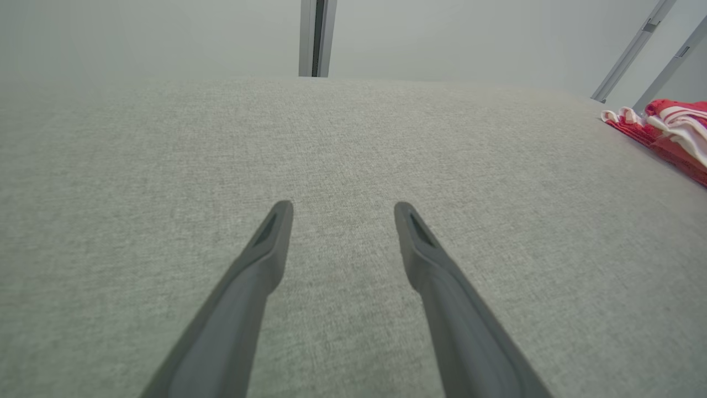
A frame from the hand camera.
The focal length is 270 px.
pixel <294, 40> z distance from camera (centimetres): 54.7
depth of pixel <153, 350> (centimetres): 9.1
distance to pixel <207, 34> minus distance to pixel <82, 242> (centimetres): 37.7
